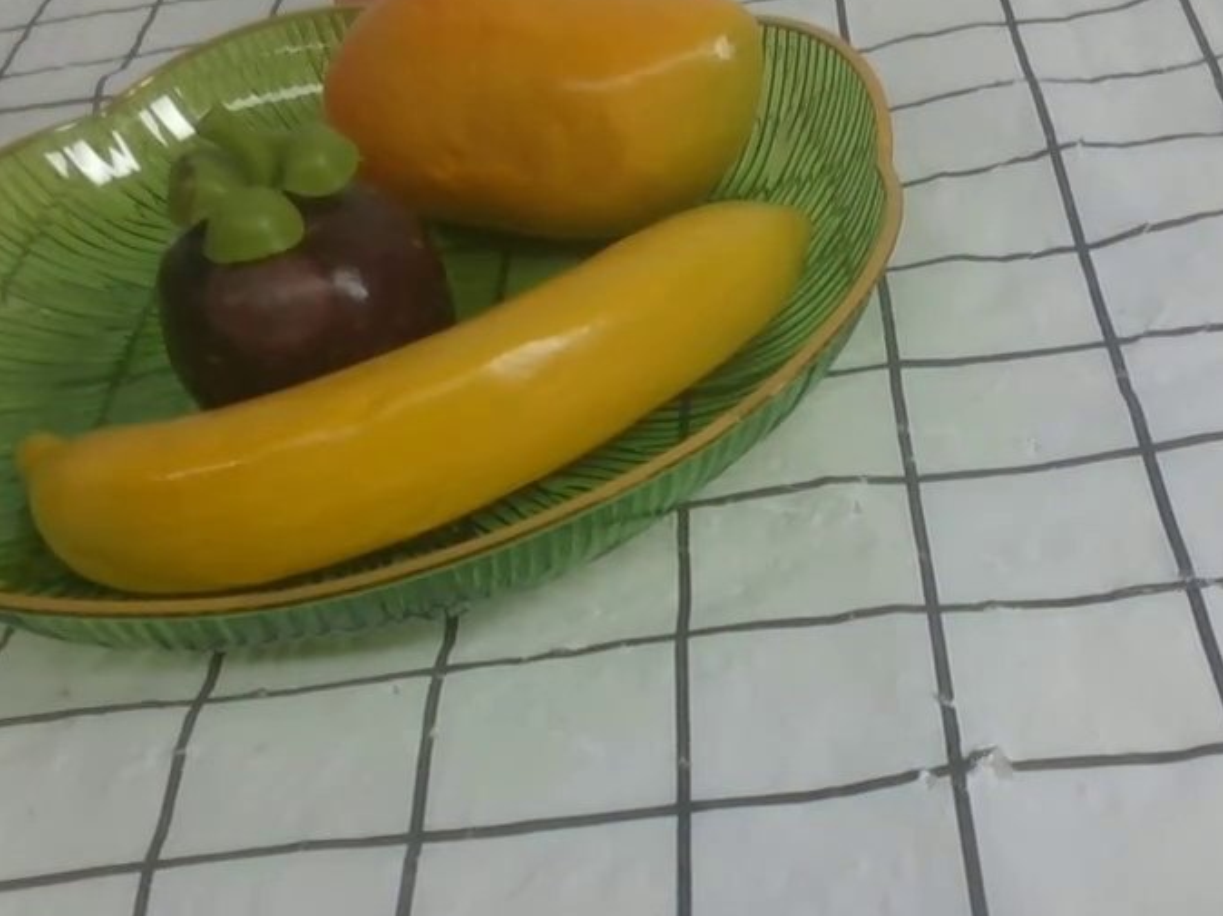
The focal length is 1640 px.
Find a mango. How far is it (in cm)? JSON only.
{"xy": [536, 87], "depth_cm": 37.5}
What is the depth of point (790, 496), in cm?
33.8
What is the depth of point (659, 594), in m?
0.324
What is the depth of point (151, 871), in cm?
29.4
